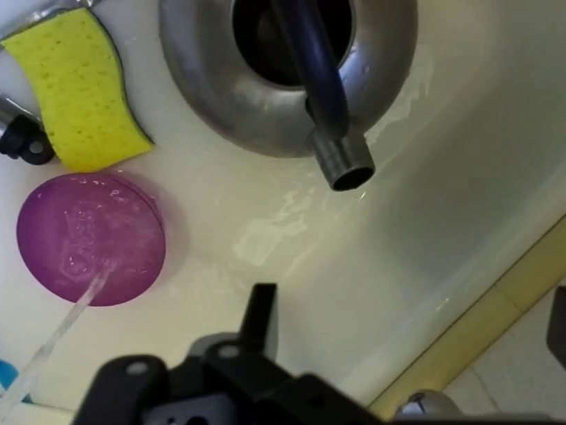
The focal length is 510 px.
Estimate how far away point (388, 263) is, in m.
0.432
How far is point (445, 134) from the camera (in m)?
0.452
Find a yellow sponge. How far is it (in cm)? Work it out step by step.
Location: (65, 54)
Edge pixels: (42, 112), (121, 73)
Apparent size = √((121 − 42)² + (112 − 73)²) = 88 px
Actual size ≈ 7.3 cm
Distance = focal length × actual size ÷ apparent size = 510 × 7.3 ÷ 88 = 42.3 cm
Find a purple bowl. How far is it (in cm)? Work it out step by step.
Location: (89, 219)
Edge pixels: (17, 239), (165, 239)
Apparent size = 165 − 17 = 148 px
Actual size ≈ 11.9 cm
Distance = focal length × actual size ÷ apparent size = 510 × 11.9 ÷ 148 = 41.0 cm
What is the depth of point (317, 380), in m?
0.098
